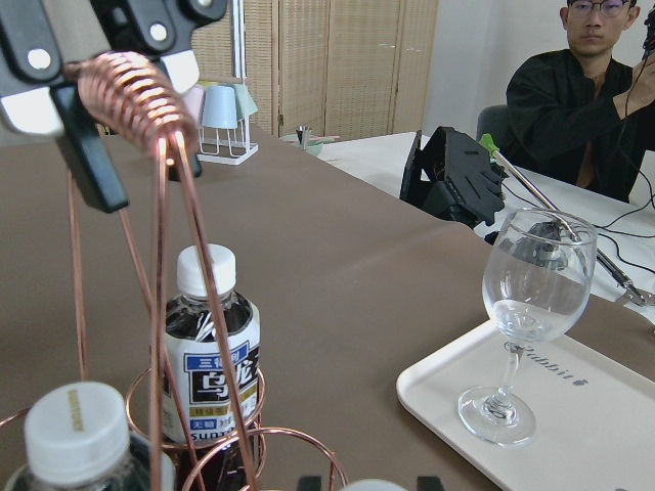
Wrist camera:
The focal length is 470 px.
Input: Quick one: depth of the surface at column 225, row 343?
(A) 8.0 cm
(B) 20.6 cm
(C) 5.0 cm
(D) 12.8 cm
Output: D
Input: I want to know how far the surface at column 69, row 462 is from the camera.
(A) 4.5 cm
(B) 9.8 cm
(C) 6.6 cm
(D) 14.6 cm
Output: D
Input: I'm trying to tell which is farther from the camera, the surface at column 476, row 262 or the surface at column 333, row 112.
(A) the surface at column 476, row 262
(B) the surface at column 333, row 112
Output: B
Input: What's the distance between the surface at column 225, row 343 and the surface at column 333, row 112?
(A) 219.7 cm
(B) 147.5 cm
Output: A
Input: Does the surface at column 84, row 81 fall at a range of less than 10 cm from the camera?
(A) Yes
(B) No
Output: B
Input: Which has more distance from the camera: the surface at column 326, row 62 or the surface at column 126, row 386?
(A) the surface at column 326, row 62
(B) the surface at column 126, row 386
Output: A
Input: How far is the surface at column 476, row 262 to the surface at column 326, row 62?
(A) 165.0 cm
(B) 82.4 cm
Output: A
